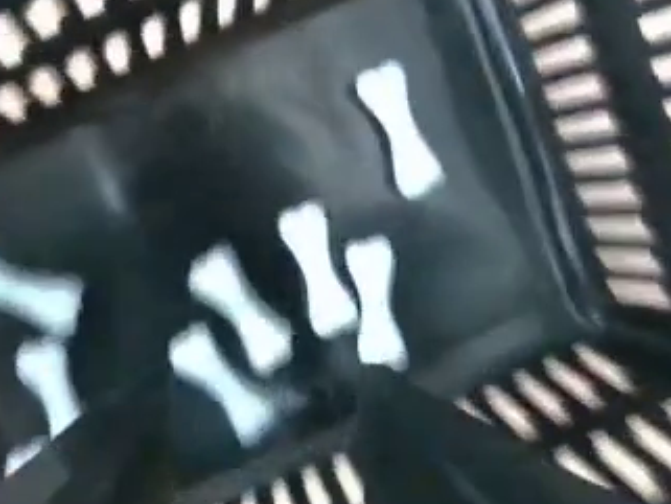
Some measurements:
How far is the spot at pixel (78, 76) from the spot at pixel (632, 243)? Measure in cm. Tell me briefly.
distance from the spot at pixel (78, 76) to the spot at pixel (632, 243) is roughly 10.4 centimeters
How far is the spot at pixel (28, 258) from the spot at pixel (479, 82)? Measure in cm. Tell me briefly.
distance from the spot at pixel (28, 258) to the spot at pixel (479, 82) is roughly 9.5 centimeters
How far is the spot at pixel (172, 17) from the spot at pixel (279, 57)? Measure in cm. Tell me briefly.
distance from the spot at pixel (172, 17) to the spot at pixel (279, 57) is roughly 3.0 centimeters
